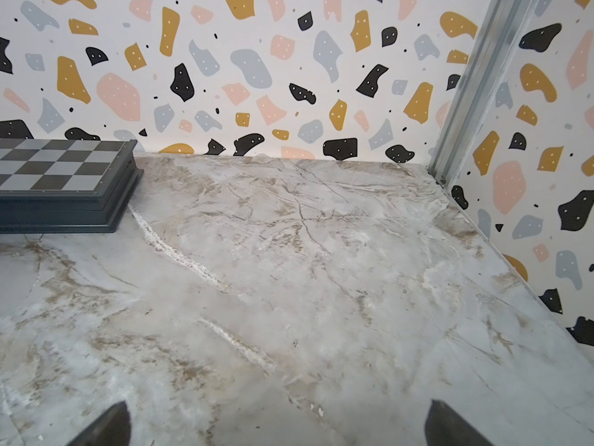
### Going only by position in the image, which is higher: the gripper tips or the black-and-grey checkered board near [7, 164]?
In the image, the black-and-grey checkered board near [7, 164] appears higher than the gripper tips.

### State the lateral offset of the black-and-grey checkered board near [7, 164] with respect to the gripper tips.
Just about 27.3 centimeters left.

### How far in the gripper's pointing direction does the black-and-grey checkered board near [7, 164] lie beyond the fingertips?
Close to 24.8 centimeters.

